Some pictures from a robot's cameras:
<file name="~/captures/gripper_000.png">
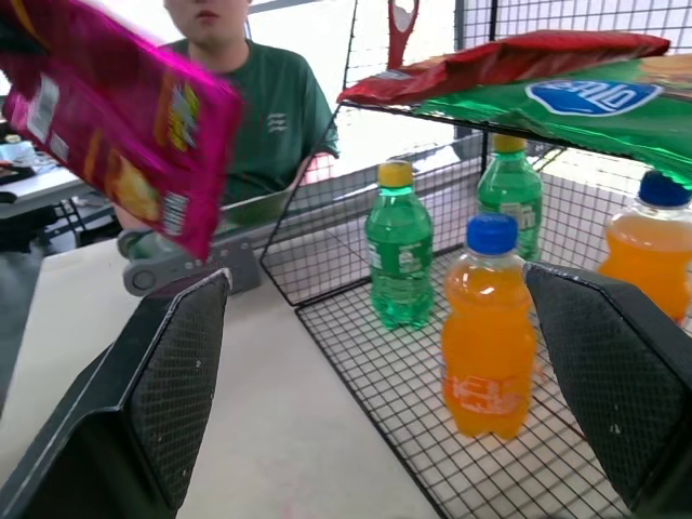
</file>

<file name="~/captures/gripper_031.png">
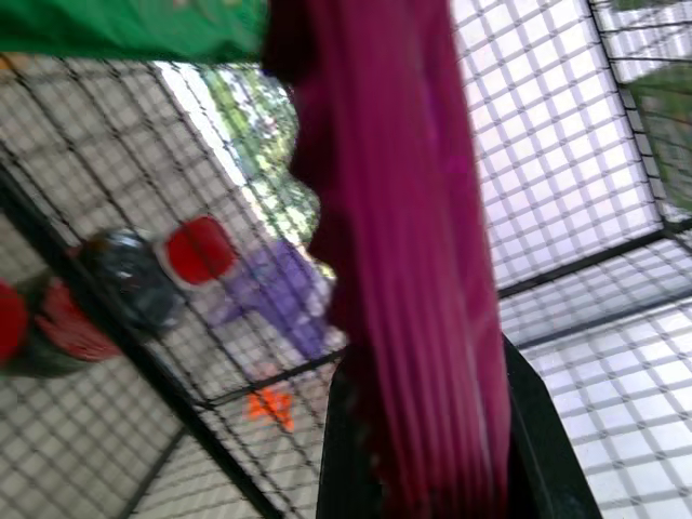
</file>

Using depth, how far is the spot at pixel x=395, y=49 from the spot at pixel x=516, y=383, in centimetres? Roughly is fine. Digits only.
5
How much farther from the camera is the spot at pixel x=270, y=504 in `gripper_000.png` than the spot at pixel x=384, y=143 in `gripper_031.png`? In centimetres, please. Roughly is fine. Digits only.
24
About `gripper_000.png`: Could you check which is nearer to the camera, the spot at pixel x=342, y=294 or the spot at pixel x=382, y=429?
spot at pixel x=382, y=429
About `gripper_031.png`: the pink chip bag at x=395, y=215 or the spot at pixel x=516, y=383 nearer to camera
pink chip bag at x=395, y=215
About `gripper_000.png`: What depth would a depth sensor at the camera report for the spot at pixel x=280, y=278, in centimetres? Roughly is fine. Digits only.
54
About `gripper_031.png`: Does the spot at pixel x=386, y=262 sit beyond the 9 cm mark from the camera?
No.
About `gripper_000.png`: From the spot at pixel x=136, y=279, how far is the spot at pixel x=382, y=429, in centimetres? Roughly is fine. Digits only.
29
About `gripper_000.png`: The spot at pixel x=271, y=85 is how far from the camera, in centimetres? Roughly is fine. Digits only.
91
